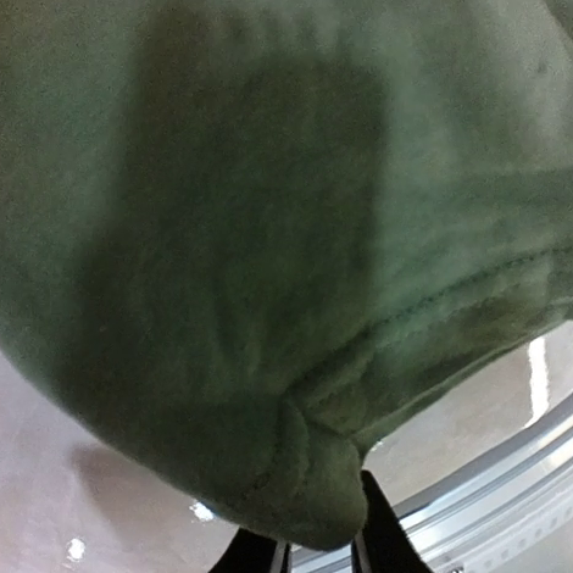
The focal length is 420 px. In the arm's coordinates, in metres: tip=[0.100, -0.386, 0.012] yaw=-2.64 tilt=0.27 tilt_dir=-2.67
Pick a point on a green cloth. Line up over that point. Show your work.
Green cloth: at (245, 220)
Where the gripper would land: (310, 456)
Error right in the image ≈ -0.011 m
Error up in the image ≈ 0.067 m
Image right, in the arm's axes = (cos(yaw), sin(yaw)) = (cos(-2.64), sin(-2.64)) = (-0.877, -0.481)
Image up, in the arm's axes = (-sin(yaw), cos(yaw)) = (0.481, -0.877)
Move = error right × image right + error up × image up = -0.011 × (-0.877, -0.481) + 0.067 × (0.481, -0.877) = (0.042, -0.053) m
Goal = tip + move = (0.100, -0.386) + (0.042, -0.053) = (0.142, -0.439) m
Length of the move = √(0.042² + (-0.053)²) = 0.068 m
Lined up before moving (within 0.02 m)? 0.068 ≥ 0.02, so no
